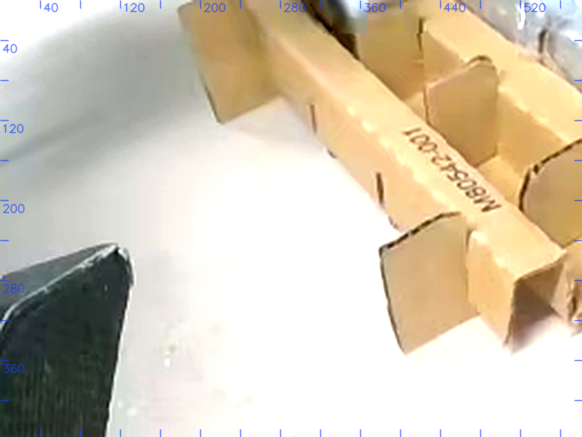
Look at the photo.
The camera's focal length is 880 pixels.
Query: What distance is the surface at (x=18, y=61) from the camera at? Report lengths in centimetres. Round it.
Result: That's 40 centimeters.
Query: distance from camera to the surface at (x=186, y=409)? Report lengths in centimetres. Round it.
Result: I'd say 26 centimeters.
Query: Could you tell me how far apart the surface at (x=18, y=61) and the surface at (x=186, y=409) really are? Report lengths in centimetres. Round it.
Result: It's about 21 centimeters.
